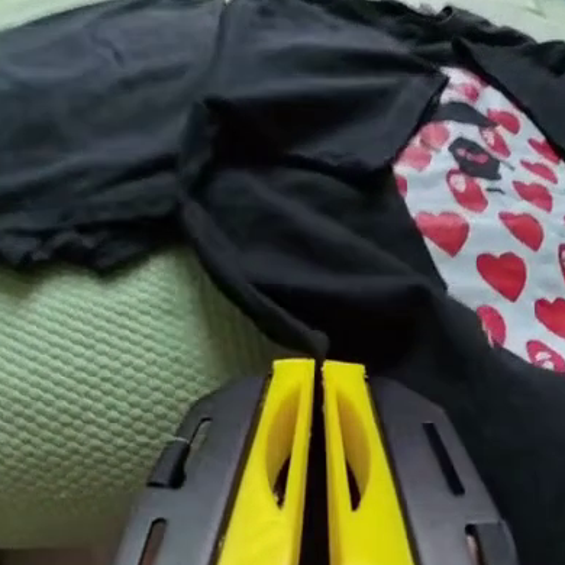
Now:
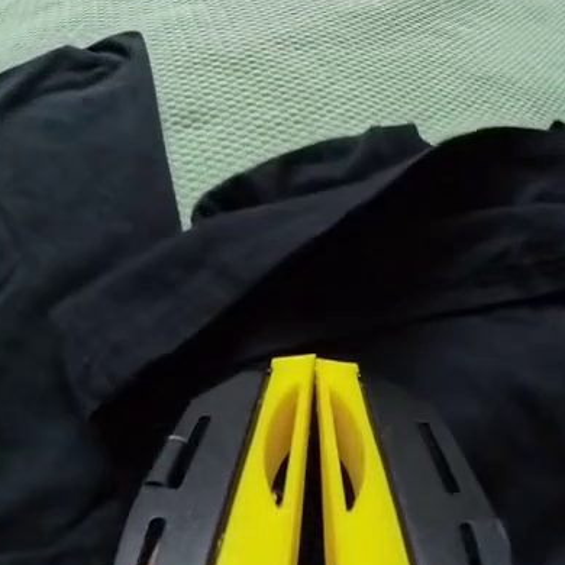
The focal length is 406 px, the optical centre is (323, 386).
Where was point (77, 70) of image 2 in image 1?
[178, 1]
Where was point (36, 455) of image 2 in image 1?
[90, 154]
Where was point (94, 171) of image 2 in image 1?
[183, 42]
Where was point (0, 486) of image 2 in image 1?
[51, 170]
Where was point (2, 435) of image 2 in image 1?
[68, 144]
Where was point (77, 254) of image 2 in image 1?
[162, 70]
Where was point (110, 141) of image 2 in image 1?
[196, 32]
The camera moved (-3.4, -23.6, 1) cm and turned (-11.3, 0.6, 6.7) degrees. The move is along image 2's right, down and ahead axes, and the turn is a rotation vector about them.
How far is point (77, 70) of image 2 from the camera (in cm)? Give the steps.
Same point in image 1: (178, 1)
Lens distortion: too large to triangulate
Depth by eye ~ 22.9 cm
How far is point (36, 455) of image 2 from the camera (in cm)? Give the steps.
Same point in image 1: (90, 154)
Lens distortion: too large to triangulate
Depth by eye ~ 19.7 cm
